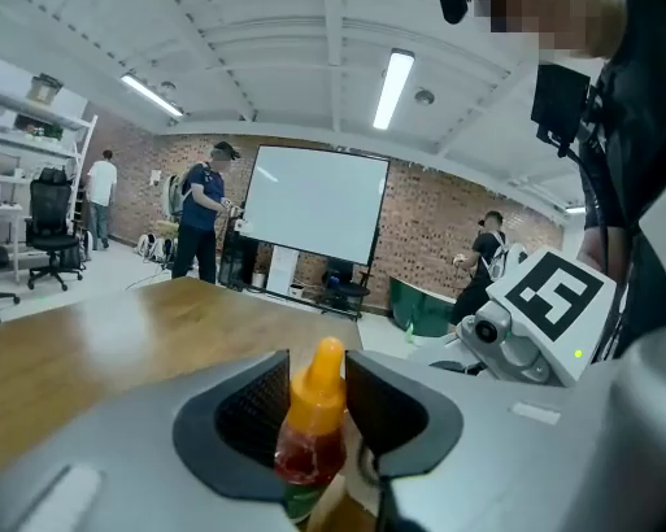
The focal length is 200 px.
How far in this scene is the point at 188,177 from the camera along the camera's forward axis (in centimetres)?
129.1

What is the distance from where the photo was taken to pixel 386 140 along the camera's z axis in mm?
2821

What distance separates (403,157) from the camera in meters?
2.845

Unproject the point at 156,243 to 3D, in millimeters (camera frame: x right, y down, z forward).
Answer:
(-2919, -354, 2529)

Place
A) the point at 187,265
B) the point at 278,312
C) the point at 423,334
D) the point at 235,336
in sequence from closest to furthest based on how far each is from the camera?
the point at 235,336, the point at 278,312, the point at 187,265, the point at 423,334

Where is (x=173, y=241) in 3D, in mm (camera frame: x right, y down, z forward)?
(-2708, -390, 2723)

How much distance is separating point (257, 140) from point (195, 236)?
2.375 meters

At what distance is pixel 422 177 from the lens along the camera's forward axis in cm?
292.1

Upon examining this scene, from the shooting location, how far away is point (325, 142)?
2.805 m

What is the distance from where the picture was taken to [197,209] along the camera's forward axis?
1351mm

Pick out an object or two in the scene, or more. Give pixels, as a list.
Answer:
- bottle (312, 430)

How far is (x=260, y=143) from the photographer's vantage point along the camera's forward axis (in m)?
2.819

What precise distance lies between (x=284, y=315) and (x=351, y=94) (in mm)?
2855

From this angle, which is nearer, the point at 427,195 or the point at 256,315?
the point at 256,315

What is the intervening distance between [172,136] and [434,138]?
483.2 cm

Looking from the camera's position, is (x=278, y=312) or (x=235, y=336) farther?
(x=278, y=312)

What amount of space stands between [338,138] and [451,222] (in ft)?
7.592

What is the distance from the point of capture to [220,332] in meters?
0.353
